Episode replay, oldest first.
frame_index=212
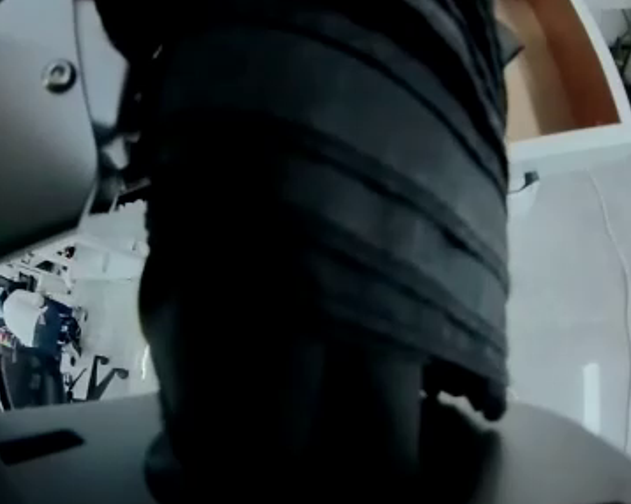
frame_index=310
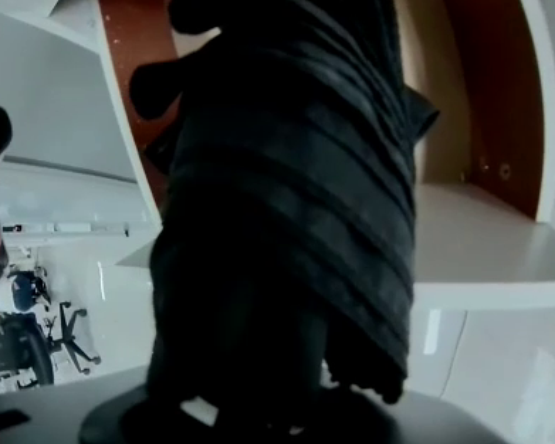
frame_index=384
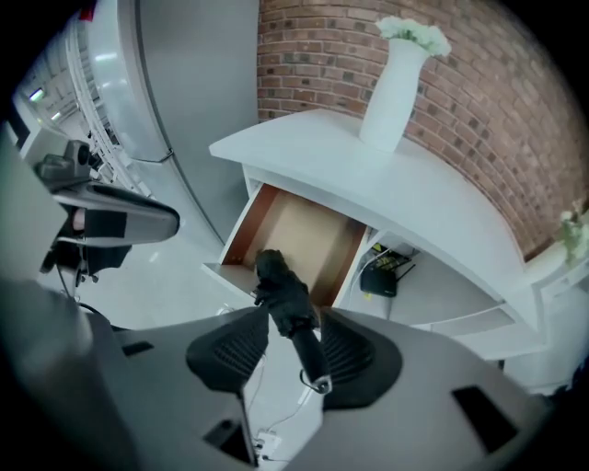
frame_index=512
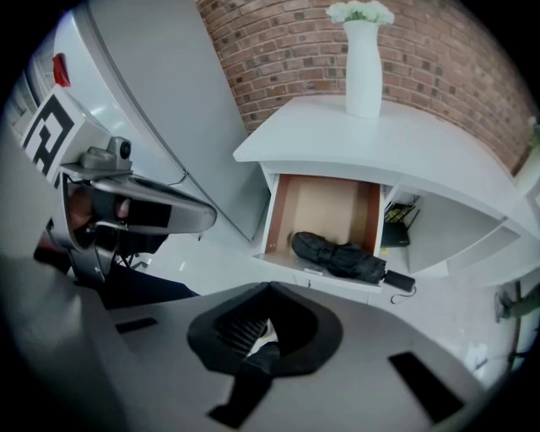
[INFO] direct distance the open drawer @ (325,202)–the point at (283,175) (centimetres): 15.6
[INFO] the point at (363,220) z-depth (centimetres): 33.1
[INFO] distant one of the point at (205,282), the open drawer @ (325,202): point at (205,282)
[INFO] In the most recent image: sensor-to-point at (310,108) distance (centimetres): 29.8
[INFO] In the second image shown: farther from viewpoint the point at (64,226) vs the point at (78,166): point at (64,226)
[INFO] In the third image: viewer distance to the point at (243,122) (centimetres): 52.7
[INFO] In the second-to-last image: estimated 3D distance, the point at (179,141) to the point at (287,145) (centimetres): 41.3
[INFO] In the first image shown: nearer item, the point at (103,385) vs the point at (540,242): point at (540,242)
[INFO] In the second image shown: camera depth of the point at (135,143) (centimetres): 15.1
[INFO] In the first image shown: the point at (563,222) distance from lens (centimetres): 52.3
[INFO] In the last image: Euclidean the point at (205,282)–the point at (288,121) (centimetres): 117.1
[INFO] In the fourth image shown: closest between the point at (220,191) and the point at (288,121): point at (288,121)
